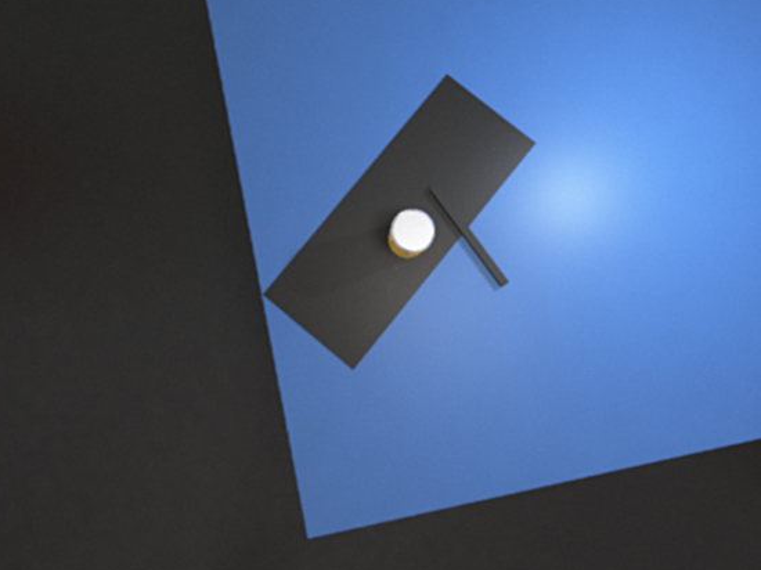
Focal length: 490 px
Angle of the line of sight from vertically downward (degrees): 1 degree
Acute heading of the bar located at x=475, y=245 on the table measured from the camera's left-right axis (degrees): 54 degrees
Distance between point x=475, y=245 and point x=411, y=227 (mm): 161 millimeters
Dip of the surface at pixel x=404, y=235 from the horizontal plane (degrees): 1 degree
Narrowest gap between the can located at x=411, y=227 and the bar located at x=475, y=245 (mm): 49 millimeters
